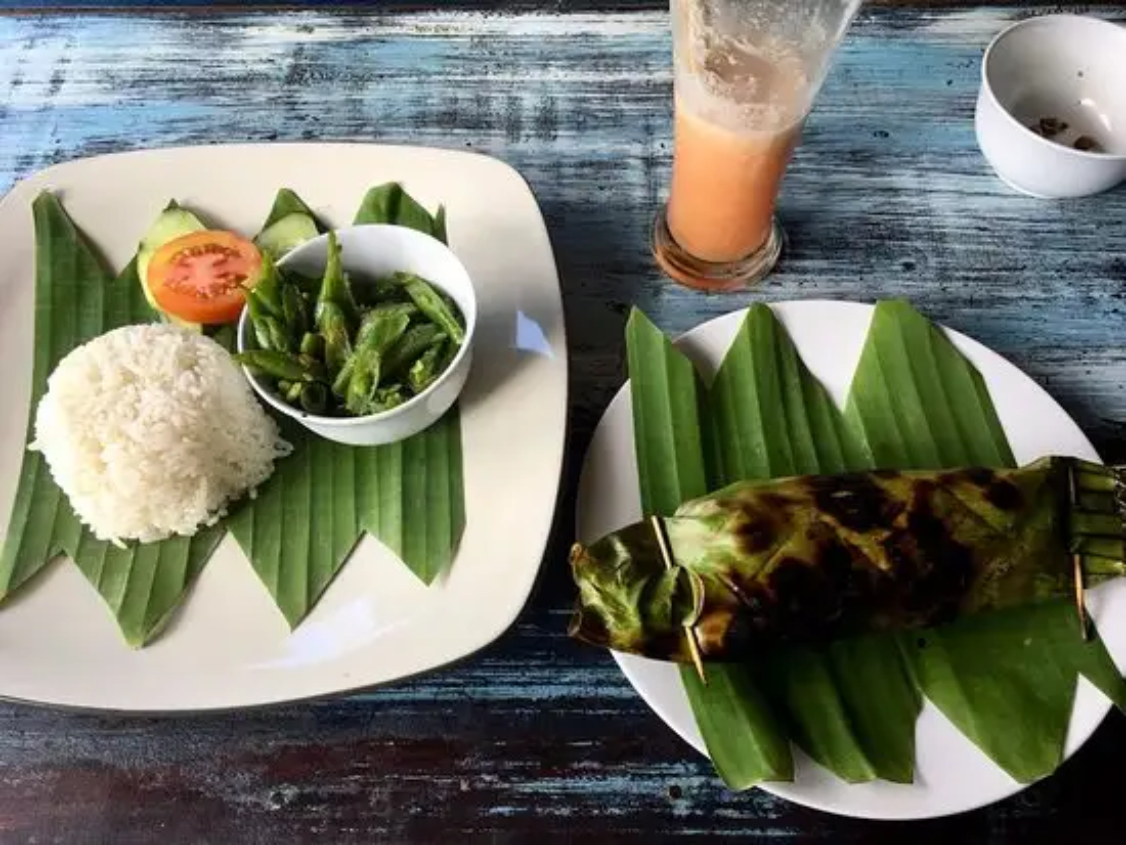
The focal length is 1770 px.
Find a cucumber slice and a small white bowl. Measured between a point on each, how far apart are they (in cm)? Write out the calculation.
Cucumber slice: at (156, 240), depth ≈ 86.4 cm
Small white bowl: at (363, 269), depth ≈ 81.8 cm
Gap in the image plane ≈ 10.8 cm
Depth gap = 86.4 - 81.8 = 4.6 cm
Distance = √(gap in the image plane² + depth gap²) = √(10.8² + 4.6²) = 11.7 cm
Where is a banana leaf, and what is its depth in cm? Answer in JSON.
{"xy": [664, 494], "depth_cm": 77.5}
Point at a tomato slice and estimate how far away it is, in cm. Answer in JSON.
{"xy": [203, 275], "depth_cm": 83.5}
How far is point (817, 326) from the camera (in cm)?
81.6
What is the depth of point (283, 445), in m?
0.811
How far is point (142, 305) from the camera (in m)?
0.855
